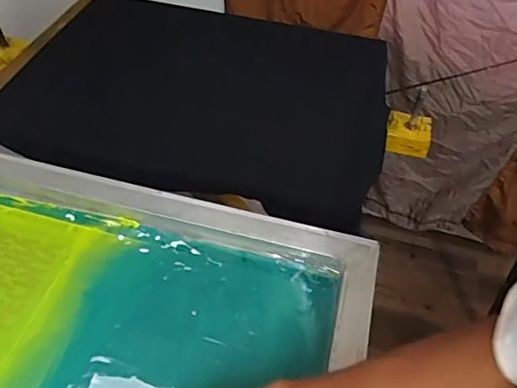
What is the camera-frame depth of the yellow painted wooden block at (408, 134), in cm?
79.7
